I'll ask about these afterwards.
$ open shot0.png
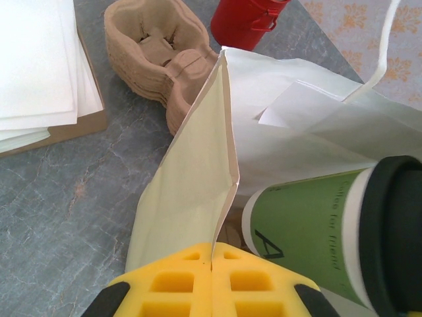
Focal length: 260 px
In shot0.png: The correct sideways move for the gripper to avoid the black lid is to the left.
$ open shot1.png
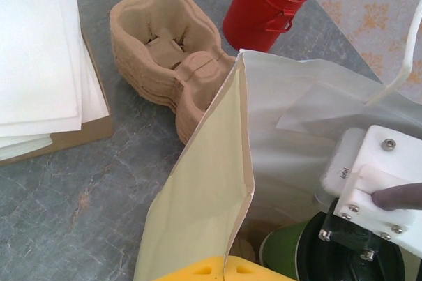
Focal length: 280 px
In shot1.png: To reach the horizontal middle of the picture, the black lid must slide left.
